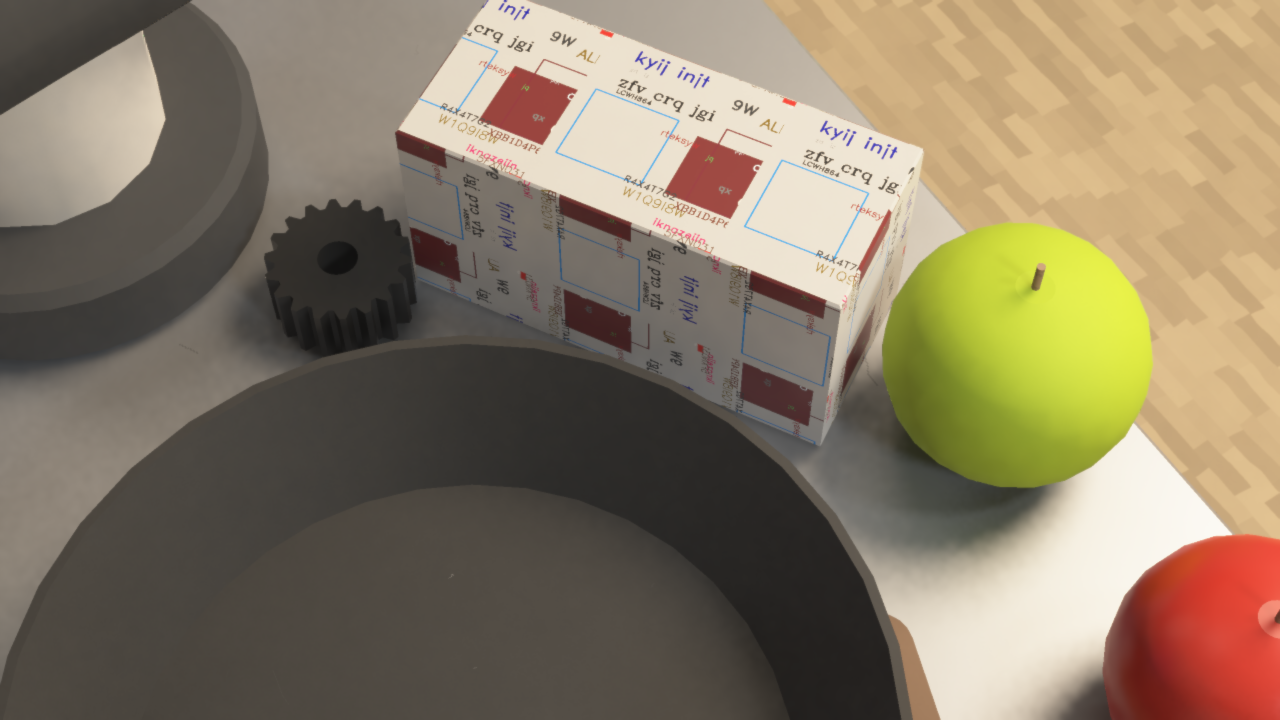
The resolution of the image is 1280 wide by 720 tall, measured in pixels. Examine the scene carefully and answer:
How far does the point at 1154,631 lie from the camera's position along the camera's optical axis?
55.2 cm

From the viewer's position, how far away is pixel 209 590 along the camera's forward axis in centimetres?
61.2

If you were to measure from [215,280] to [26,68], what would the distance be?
117 mm

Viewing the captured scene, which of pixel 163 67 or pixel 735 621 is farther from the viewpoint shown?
pixel 163 67

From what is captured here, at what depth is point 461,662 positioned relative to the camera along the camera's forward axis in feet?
1.978

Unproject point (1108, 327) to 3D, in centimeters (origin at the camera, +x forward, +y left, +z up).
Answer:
(59.1, -13.1, 0.9)

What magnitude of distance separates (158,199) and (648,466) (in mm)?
175

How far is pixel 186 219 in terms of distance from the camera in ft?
2.129

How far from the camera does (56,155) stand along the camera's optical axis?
625mm

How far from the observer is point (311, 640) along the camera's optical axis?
0.606 m

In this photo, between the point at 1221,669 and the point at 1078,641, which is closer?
the point at 1221,669

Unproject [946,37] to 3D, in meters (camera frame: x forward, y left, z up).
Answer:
(1.837, -0.266, 0.280)

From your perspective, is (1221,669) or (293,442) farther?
(293,442)

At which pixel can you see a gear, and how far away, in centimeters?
(341, 277), 65.3 centimeters

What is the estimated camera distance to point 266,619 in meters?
0.610

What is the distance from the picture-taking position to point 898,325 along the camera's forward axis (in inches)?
24.02

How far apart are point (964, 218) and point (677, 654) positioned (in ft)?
3.858

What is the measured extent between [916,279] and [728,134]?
0.069 meters
